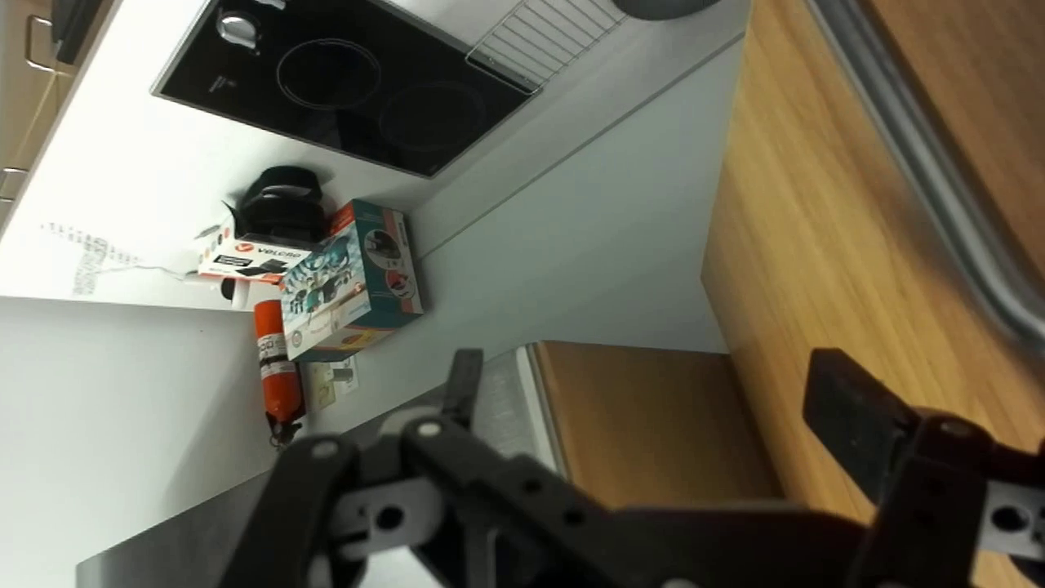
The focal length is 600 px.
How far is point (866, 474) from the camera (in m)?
0.131
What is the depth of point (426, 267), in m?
1.332
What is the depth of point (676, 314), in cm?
93.3
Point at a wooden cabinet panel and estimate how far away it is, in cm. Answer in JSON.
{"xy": [652, 416], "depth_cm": 36.4}
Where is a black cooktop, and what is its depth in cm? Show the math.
Location: (342, 90)
Edge pixels: (195, 27), (502, 120)
Size in the image = √((502 - 195)² + (120 - 27)²) = 321 px
Actual size ≈ 49.4 cm
Distance = focal length · actual size / size in the image = 600 · 49.4 / 321 = 92.3 cm
